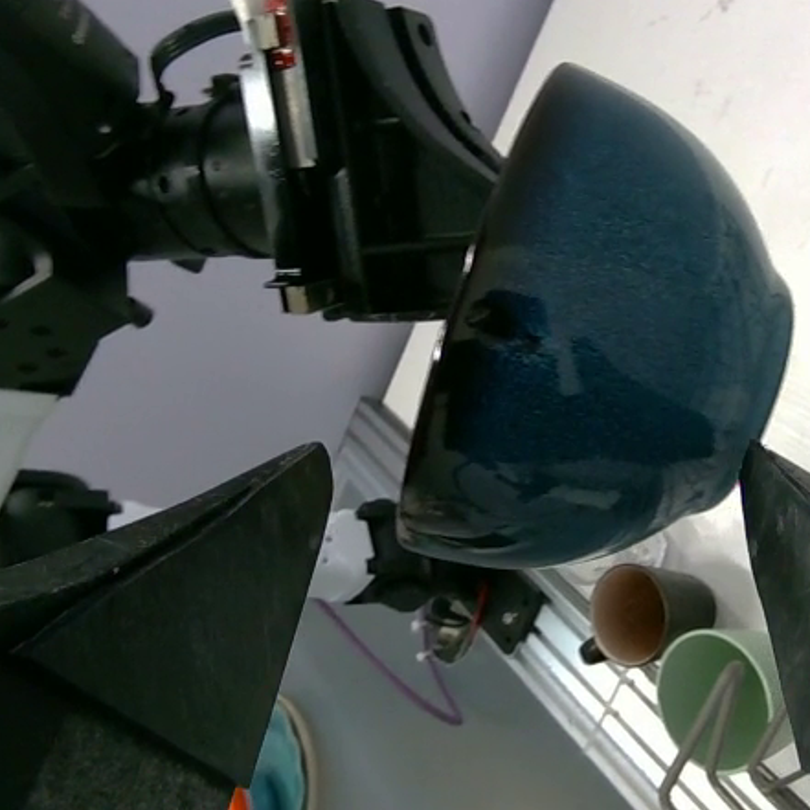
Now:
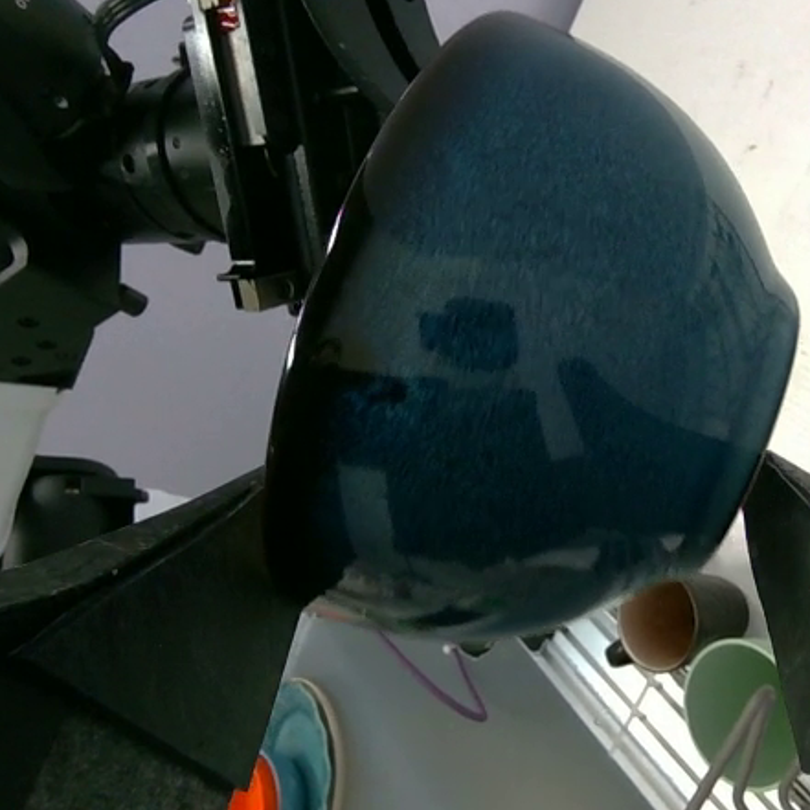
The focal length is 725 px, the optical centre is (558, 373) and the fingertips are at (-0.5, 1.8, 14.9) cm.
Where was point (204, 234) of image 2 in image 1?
[231, 249]
